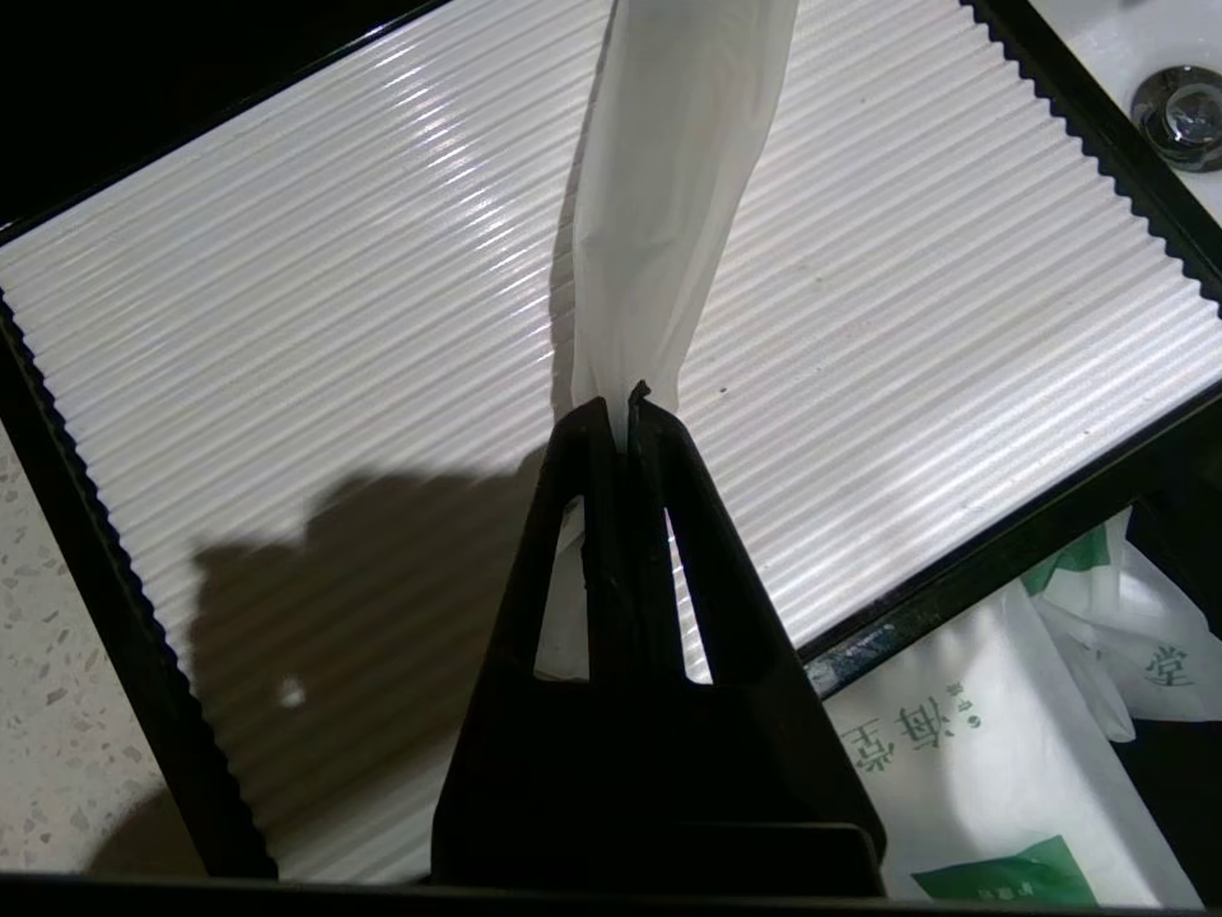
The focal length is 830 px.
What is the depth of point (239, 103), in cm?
18.4
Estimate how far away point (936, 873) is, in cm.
16.3
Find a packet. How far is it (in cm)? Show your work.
Pixel: (670, 192)
Opposite edges: (577, 194), (728, 229)
Apparent size = sqrt((728 - 577)**2 + (229 - 194)**2) = 155 px
Physical size ~ 3.1 cm
Distance = focal length * physical size / apparent size = 830 * 3.1 / 155 = 16.6 cm
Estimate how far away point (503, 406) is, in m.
0.16
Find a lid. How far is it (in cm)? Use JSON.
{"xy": [306, 381], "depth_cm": 16.7}
